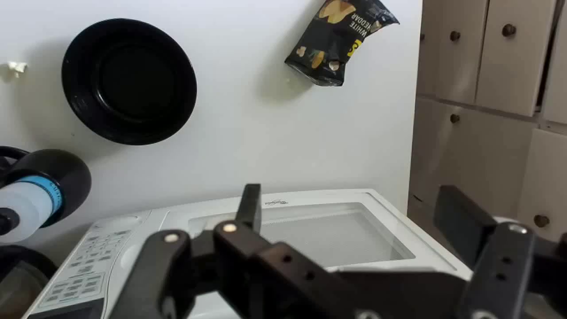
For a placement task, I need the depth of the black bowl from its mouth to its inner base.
5.6 cm
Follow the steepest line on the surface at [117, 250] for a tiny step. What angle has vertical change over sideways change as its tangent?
88°
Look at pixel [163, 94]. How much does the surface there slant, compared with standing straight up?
87°
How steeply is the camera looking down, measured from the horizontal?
68°
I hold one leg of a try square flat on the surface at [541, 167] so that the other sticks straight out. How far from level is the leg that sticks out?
3°
